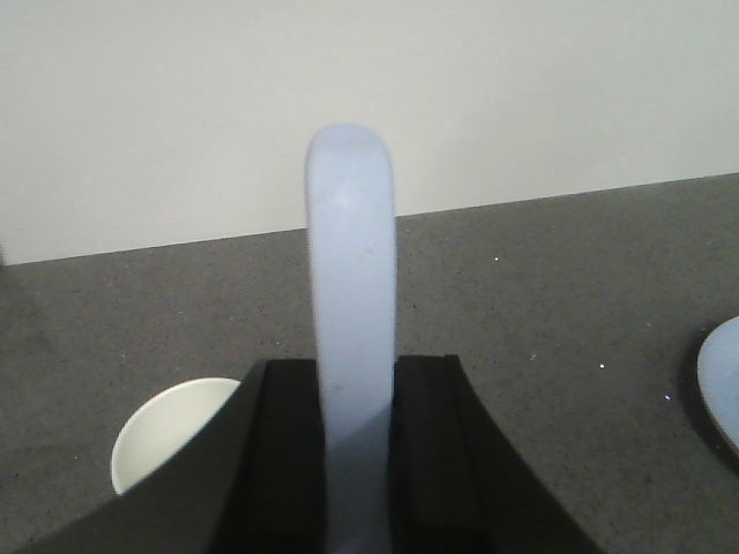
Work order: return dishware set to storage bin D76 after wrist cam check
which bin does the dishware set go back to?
bin D76

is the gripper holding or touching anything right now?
It looks like it has a long pale blue object with a rounded end between its dark fingers.

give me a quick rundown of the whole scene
A dark speckled surface meets a plain pale wall at the back. A long pale blue object with a rounded end stands out in the middle, in front of the dark gripper fingers. A white round dish is partly hidden on the left, and a pale blue round one is cut off at the right edge.

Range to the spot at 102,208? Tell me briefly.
That's 26.7 inches.

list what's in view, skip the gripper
long pale blue rounded object, white round dish, pale blue round dish, dark speckled surface, pale wall

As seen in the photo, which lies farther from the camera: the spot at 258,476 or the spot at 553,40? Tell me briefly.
The spot at 553,40, I'd say.

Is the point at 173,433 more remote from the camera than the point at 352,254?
yep

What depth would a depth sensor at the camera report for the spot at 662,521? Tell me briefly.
Roughly 15.3 inches.

